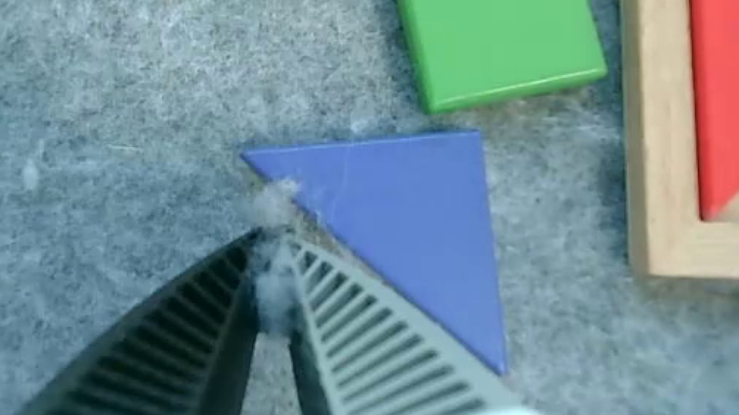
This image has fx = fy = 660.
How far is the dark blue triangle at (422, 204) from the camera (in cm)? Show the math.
Physical size ≈ 3.2 cm
Opposite edges: (370, 266), (479, 138)
Size in pixels = sqrt((479 - 370)^2 + (266 - 138)^2) = 168 px
Distance from the camera = focal length * physical size / size in pixels = 660 * 3.2 / 168 = 12.6 cm
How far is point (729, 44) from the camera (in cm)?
12.4
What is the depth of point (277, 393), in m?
0.13
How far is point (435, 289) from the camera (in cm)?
12.4
